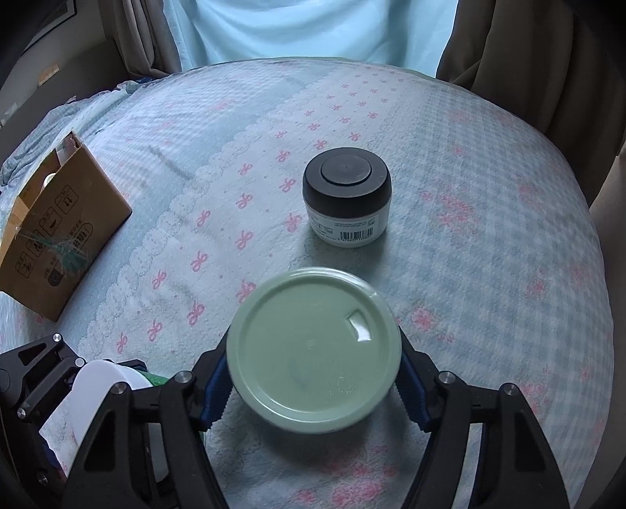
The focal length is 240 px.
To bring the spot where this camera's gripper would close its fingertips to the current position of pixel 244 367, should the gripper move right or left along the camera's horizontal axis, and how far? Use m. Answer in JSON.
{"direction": "left", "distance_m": 0.027}

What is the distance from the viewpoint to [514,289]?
11.8cm

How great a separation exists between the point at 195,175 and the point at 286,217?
114 millimetres

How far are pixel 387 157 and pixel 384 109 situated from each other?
0.365ft

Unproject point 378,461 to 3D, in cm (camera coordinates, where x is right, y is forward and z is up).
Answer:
(3.2, 8.5, -9.5)

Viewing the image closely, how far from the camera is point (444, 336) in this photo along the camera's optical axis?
11.2 centimetres

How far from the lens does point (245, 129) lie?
230mm

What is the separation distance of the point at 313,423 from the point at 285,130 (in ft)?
0.814

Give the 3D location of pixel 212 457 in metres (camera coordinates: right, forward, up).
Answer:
(-0.054, 0.090, -0.102)

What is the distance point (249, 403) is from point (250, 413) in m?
0.040

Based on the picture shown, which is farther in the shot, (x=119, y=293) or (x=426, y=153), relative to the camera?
(x=426, y=153)

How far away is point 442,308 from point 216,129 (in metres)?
0.296

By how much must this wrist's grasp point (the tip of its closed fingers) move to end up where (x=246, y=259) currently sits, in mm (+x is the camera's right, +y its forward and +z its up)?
(-43, 19, 42)

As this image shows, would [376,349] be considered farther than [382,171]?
No

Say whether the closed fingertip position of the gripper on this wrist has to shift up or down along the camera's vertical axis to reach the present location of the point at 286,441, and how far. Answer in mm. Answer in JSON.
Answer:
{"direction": "down", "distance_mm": 50}

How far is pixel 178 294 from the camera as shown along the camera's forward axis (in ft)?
0.459

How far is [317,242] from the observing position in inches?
5.89

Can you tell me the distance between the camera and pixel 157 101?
1.272ft

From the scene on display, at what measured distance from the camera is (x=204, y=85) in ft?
1.207

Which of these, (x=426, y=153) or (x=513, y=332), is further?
(x=426, y=153)

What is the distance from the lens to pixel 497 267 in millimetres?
127

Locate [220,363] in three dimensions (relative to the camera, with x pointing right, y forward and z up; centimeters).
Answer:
(-3.7, 8.4, -3.8)

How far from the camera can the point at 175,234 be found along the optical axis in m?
0.165

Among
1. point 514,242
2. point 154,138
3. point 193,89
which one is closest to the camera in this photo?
point 514,242

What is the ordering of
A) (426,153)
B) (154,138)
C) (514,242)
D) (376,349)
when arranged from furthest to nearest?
(154,138) → (426,153) → (514,242) → (376,349)

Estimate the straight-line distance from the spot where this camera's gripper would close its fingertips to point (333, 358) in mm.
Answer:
49

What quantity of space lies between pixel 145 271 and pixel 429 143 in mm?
281
